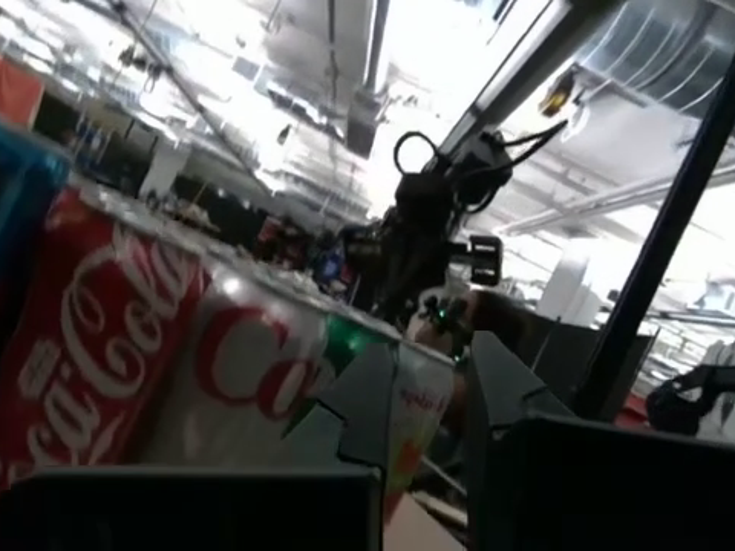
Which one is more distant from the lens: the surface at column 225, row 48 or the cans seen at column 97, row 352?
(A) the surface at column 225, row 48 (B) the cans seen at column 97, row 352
(A)
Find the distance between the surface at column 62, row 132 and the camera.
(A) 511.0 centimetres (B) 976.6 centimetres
(A)
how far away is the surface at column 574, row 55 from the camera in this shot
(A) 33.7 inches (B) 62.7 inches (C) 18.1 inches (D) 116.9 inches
(D)
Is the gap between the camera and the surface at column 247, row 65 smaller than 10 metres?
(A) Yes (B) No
(A)
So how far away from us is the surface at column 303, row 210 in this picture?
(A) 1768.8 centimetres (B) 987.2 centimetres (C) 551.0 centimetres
(C)
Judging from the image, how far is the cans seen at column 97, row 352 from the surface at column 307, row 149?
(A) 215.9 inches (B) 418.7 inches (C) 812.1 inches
(A)
